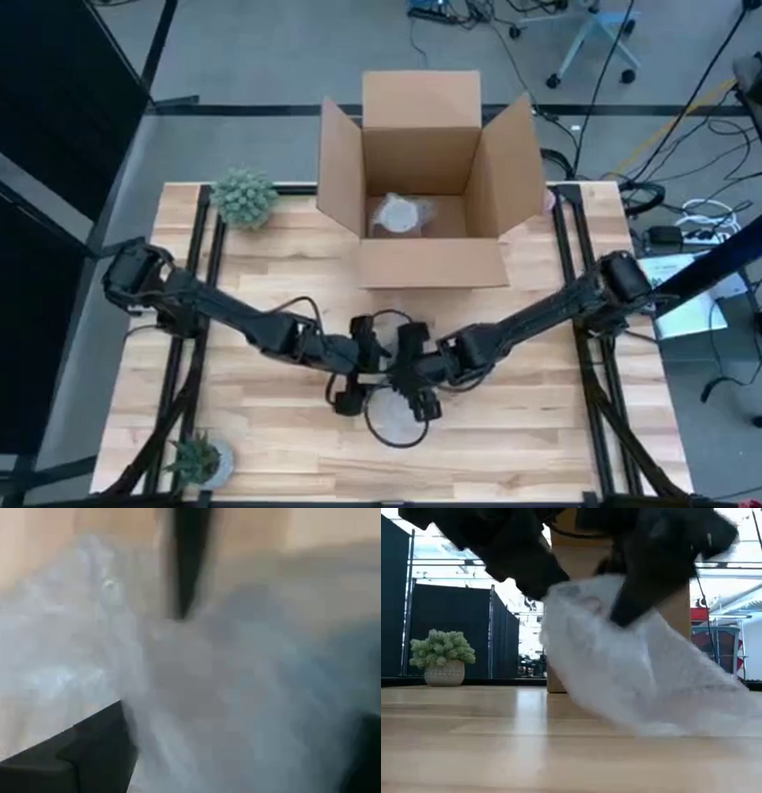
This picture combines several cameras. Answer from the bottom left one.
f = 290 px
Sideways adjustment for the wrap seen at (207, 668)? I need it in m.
left: 0.006 metres

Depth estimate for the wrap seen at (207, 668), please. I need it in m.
around 0.177 metres

